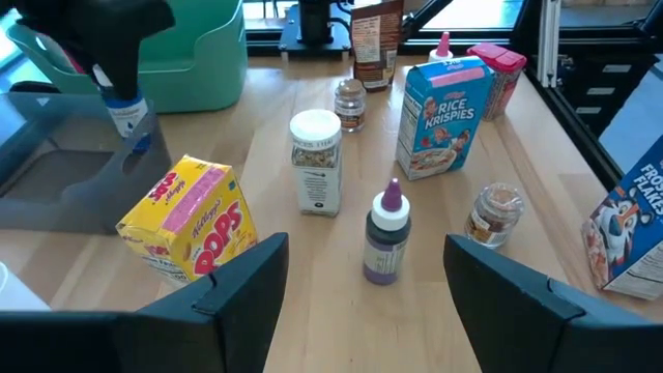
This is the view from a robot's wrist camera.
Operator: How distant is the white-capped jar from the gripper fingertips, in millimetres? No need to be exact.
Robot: 199 mm
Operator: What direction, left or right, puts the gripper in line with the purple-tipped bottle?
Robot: Right
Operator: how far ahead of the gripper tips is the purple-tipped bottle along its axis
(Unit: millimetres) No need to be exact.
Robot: 130 mm
